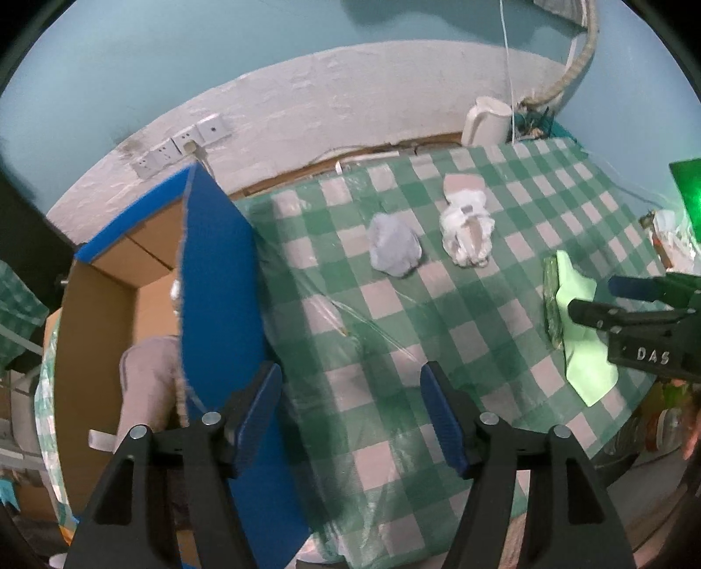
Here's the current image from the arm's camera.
the grey balled sock z distance from camera (cm):
22.2
sensor-to-spot at [306, 177] distance (cm):
83.4
range the spot at [137, 402] to the white-and-tan rolled sock at pixel [467, 230] (cm):
34.3
the spot at [286, 477] z distance from camera (cm):
16.4
blue-edged cardboard box pixel:
[215, 307]
pixel of the white kettle:
[486, 121]
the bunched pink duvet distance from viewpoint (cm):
No bunched pink duvet visible
